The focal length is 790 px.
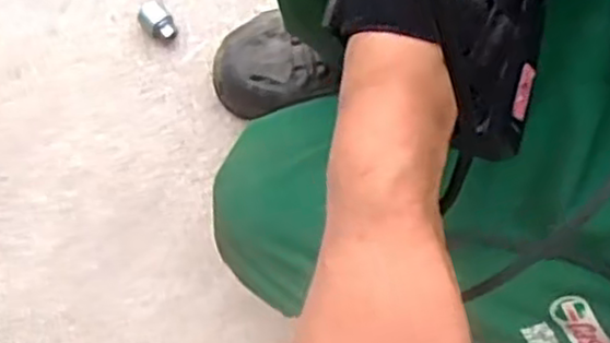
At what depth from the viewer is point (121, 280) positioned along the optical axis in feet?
2.366

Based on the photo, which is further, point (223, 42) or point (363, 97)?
point (223, 42)

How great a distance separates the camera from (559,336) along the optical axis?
478 millimetres

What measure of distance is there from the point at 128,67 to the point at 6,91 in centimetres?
12.0

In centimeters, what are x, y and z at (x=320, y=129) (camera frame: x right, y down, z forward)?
(1.0, -2.9, 53.8)

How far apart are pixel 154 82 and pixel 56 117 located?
100mm

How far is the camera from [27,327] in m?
0.706

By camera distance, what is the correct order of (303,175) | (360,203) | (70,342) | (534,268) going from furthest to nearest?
(70,342) > (303,175) > (534,268) > (360,203)

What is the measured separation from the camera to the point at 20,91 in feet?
2.483

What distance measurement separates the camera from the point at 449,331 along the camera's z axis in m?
0.290

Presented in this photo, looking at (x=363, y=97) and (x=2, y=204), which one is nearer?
(x=363, y=97)

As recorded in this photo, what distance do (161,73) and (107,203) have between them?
0.451 ft

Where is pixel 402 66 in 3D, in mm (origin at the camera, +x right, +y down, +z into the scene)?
(35, -38, 285)

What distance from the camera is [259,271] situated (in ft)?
1.795

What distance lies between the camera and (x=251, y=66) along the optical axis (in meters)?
0.720

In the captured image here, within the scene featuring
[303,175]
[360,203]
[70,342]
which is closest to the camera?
[360,203]

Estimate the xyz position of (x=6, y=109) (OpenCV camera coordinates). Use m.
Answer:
(-0.288, -0.059, 0.751)

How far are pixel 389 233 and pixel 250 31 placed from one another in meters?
0.491

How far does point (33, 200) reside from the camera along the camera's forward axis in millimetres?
727

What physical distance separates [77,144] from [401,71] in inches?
20.57

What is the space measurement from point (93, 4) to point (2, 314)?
12.23 inches

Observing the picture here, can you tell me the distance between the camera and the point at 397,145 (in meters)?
0.285

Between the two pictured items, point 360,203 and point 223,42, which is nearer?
point 360,203
